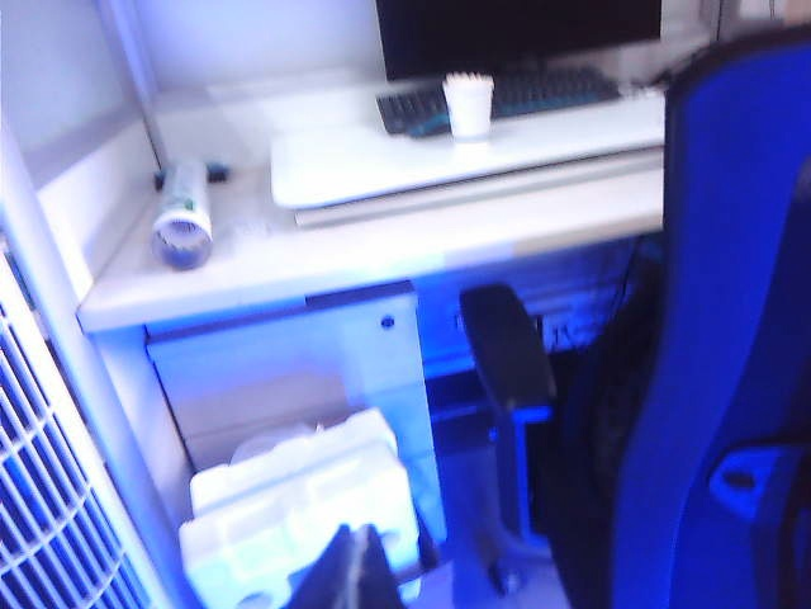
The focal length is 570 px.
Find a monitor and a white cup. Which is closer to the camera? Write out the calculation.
Monitor: pixel (432, 37), depth ≈ 104.7 cm
White cup: pixel (469, 91), depth ≈ 87.8 cm
Compare the depths: 87.8 < 104.7
Answer: white cup
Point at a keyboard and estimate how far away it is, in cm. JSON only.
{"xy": [415, 113], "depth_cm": 104.7}
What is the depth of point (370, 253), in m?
0.718
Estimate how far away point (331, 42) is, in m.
1.147
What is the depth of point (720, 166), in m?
0.258
